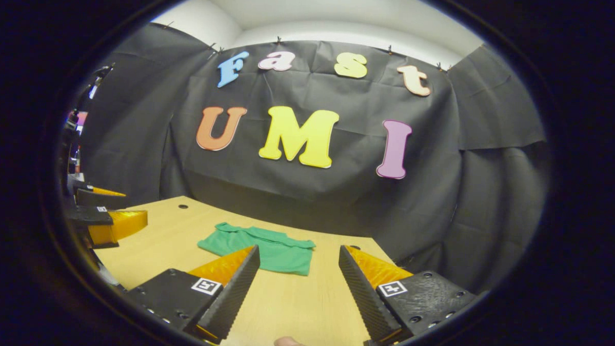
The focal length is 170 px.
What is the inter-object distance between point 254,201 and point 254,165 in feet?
0.659

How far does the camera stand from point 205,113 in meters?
0.807

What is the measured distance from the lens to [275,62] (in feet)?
2.680

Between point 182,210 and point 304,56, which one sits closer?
point 182,210

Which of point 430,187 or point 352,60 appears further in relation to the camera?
point 352,60

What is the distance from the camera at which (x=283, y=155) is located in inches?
30.15

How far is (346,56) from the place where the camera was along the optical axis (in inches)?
30.52

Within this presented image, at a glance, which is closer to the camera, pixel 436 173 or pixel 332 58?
pixel 436 173

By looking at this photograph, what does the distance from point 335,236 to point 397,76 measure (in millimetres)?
1120

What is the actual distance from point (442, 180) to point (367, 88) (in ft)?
2.272

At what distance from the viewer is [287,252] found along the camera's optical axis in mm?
515

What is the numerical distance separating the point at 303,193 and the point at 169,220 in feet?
2.091

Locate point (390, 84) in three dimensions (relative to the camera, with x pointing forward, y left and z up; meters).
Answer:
(0.730, -0.485, 0.582)

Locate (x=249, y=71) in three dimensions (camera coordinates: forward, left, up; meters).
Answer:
(0.821, 0.371, 0.753)

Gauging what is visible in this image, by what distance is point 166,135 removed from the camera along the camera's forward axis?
2.441 ft

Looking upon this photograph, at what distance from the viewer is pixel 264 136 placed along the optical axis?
2.565 feet

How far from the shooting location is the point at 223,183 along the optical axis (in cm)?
77.0
